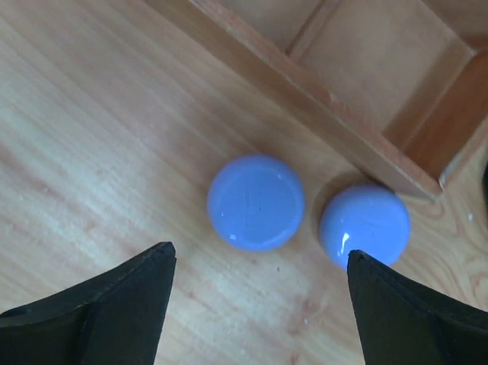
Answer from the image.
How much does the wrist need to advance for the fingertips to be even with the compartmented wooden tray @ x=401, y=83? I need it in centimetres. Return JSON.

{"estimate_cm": 9.0}

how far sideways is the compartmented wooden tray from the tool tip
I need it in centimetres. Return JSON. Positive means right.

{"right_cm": 7.5}

